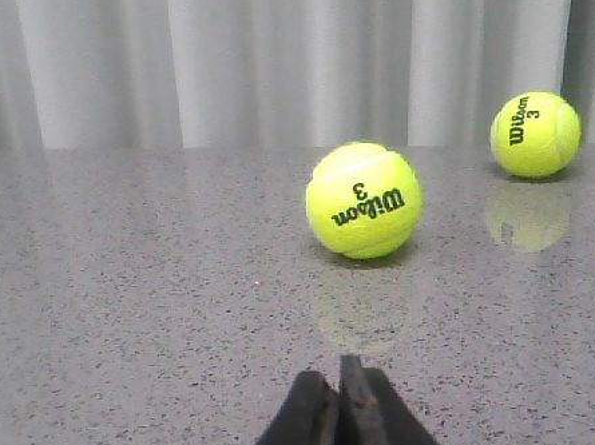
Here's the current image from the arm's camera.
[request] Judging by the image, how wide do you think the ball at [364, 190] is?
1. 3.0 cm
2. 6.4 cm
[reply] 2. 6.4 cm
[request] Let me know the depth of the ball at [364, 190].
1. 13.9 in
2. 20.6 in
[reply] 1. 13.9 in
